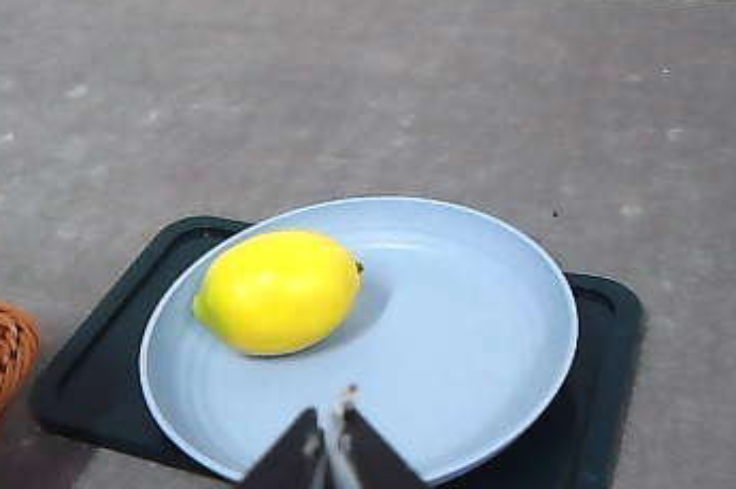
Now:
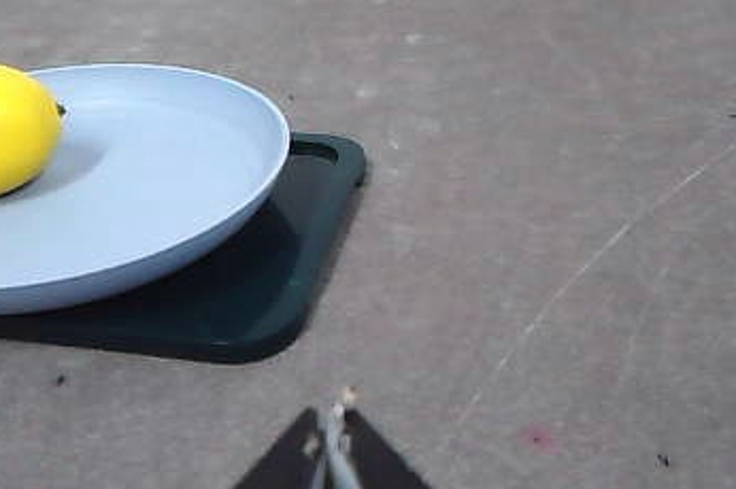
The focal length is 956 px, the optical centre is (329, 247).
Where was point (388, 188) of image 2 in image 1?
[665, 345]
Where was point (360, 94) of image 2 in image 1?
[626, 213]
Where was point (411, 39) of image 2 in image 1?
[672, 135]
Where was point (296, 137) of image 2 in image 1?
[570, 278]
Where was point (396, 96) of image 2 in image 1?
[663, 217]
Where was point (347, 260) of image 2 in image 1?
[633, 439]
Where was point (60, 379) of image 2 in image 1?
out of view
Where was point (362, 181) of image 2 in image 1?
[638, 335]
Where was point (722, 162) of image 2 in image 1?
out of view
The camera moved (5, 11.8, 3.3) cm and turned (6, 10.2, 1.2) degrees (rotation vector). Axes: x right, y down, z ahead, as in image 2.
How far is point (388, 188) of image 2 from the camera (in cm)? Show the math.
Same point in image 1: (665, 345)
Lens distortion: small
With the camera's turn undone = (665, 345) rotated by (-6, -10.2, -1.2) degrees = (490, 436)
Disparity in y = 436 − 188 = 248 px
Pixels from centre = 436 − 247 = 189 px
Depth = (focal length × move down − pixels from centre × move ahead) ÷ disparity = (956 × 11.8 − 189 × 3.3) ÷ 248 = (11280.8 − 623.7) ÷ 248 = 10657.1 ÷ 248 = 43.0 cm
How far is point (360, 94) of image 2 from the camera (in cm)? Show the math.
Same point in image 1: (626, 213)
Lens distortion: small
With the camera's turn undone = (626, 213) rotated by (-6, -10.2, -1.2) degrees = (448, 309)
Disparity in y = 309 − 94 = 215 px
Pixels from centre = 309 − 247 = 62 px
Depth = (focal length × move down − pixels from centre × move ahead) ÷ disparity = (956 × 11.8 − 62 × 3.3) ÷ 215 = (11280.8 − 204.6) ÷ 215 = 11076.2 ÷ 215 = 51.5 cm
